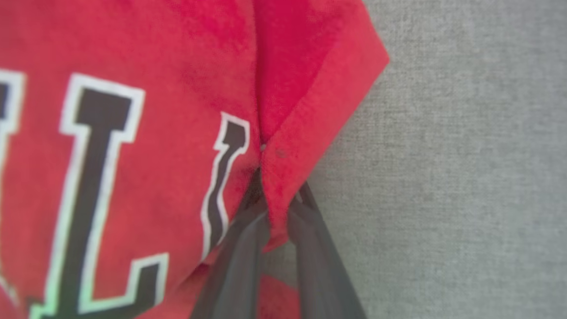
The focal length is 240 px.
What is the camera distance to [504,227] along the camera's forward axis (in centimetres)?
8.8

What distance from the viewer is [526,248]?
8.7 cm

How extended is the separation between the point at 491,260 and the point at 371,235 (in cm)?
4.7

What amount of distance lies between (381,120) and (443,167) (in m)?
0.030

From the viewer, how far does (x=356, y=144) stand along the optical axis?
9.6 cm

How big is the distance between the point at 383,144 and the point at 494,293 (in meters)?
0.075

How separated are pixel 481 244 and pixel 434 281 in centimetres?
2.4

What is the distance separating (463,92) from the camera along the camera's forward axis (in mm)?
88

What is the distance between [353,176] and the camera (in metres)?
0.096

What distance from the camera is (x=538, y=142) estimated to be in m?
0.084

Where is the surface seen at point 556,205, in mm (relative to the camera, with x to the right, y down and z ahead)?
(105, 18, 84)

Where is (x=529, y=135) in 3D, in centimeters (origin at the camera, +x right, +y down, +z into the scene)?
(9.3, -0.9, 8.4)

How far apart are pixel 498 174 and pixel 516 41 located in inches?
2.02

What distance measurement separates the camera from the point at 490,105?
0.087 m

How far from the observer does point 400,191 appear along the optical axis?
9.4 cm

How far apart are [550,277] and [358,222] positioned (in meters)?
0.079

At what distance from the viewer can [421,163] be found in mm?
92

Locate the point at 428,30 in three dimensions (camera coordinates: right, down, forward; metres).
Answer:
(0.056, -0.050, 0.089)
